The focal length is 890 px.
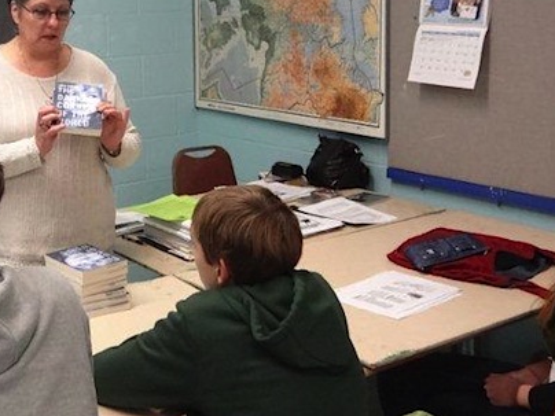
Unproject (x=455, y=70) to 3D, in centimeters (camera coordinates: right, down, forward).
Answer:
(62, -48, 320)

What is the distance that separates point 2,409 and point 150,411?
0.61 m

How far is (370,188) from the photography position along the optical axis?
366 centimetres

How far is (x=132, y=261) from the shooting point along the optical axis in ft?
9.05

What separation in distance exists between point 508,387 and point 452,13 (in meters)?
1.44

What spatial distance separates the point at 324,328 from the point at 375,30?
2.08m

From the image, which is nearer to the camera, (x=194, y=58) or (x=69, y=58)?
(x=69, y=58)

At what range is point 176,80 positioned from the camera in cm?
447

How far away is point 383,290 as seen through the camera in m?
2.46

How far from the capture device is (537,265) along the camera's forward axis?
2707 millimetres

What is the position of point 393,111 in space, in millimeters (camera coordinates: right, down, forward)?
(443, -372, 3482)

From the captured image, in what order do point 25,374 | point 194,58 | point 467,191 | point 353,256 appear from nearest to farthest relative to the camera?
point 25,374 < point 353,256 < point 467,191 < point 194,58

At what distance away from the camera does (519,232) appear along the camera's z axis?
3.02 metres

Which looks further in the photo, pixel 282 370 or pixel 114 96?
pixel 114 96

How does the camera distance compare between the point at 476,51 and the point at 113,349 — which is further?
the point at 476,51

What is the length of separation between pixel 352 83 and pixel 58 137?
4.87 feet

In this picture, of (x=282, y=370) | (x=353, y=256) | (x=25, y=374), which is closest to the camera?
(x=25, y=374)

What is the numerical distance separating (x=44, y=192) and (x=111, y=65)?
1.84 meters

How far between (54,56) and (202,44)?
6.29 feet

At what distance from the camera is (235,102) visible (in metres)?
4.26

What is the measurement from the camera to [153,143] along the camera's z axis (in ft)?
14.6

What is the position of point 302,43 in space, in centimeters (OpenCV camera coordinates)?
(11, -71, 382)

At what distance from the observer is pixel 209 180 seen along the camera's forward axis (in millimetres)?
3621
